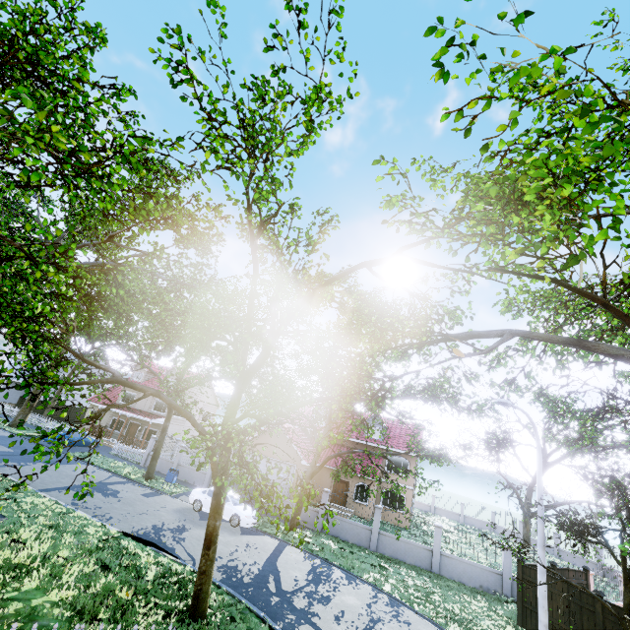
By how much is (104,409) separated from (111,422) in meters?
33.9

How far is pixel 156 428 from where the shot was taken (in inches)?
1321

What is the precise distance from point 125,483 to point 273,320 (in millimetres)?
18101

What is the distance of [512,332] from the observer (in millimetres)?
6828

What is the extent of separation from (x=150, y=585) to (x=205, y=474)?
16.3 m

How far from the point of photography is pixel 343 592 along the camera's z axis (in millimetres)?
13359

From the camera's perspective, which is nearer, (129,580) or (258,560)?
(129,580)

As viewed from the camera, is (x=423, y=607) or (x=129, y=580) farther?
(x=423, y=607)

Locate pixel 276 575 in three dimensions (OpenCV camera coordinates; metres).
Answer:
(-1.65, 11.02, 13.34)

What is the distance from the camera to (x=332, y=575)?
48.5ft

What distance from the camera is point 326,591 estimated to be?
42.8 ft

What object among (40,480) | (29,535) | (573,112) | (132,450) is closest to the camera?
(573,112)

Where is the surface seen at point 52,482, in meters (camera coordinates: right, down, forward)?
(-14.78, 9.46, 17.75)

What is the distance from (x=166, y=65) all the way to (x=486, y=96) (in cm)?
584

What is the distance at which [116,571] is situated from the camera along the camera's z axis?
403 inches

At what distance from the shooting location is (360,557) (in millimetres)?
17578

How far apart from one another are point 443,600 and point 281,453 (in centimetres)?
1627

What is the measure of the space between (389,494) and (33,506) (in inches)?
1040

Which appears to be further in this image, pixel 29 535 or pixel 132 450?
pixel 132 450

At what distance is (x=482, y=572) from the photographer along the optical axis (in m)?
18.0

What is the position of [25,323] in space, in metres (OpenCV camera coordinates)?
(-6.84, 0.20, 7.44)

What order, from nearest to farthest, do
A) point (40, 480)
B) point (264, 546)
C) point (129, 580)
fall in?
point (129, 580) < point (264, 546) < point (40, 480)

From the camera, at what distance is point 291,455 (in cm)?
2800
